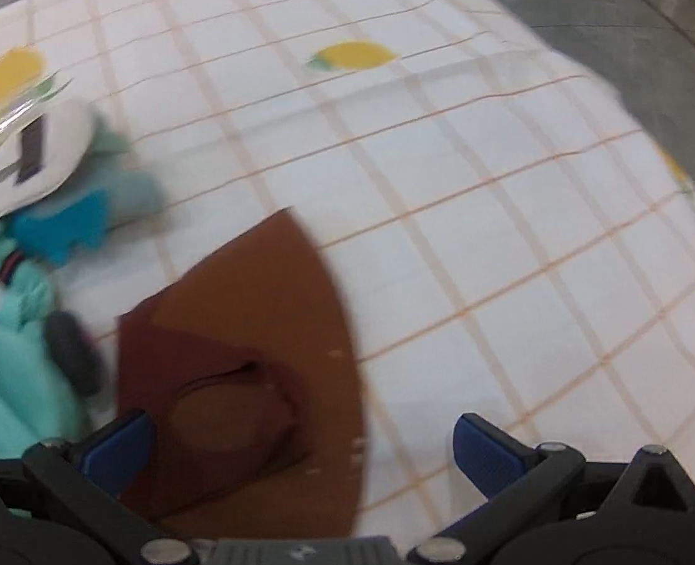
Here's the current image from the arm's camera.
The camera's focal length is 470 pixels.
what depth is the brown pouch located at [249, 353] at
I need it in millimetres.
152

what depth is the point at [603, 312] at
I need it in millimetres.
181

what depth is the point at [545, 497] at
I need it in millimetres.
75

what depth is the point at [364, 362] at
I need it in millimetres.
162

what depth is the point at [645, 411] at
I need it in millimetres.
161

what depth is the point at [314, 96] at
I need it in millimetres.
220

